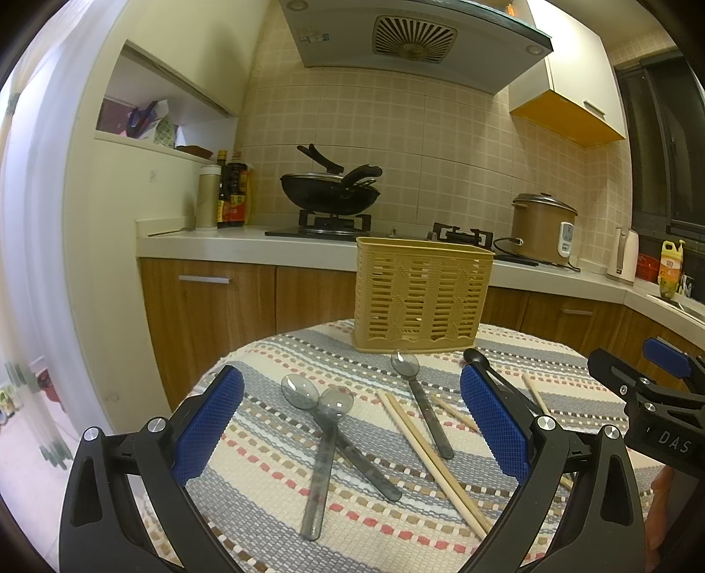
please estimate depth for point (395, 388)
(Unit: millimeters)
283 mm.
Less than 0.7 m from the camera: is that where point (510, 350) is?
Yes.
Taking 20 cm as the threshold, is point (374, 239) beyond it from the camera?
Yes.
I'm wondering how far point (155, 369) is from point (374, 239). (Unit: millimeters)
734 mm.
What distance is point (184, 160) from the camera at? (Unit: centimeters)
66.0 cm.
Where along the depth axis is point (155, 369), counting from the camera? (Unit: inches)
24.6 in.
